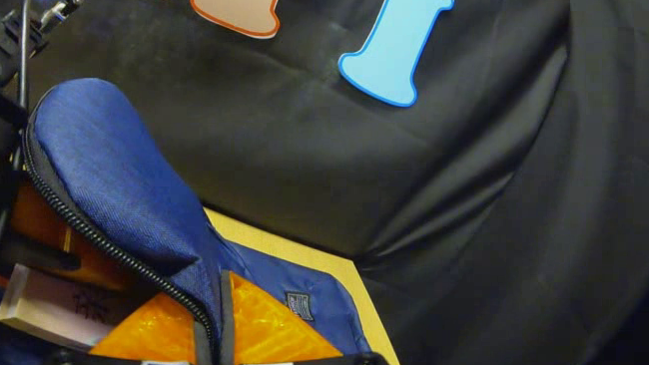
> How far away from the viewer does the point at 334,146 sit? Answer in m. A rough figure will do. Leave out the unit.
0.58
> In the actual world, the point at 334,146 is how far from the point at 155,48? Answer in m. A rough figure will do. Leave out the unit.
0.37
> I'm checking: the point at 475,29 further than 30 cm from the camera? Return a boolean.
true
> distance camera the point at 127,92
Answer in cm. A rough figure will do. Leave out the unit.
44
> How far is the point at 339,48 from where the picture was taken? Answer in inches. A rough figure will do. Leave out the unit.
20
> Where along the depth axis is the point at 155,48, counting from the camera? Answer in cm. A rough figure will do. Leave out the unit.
41
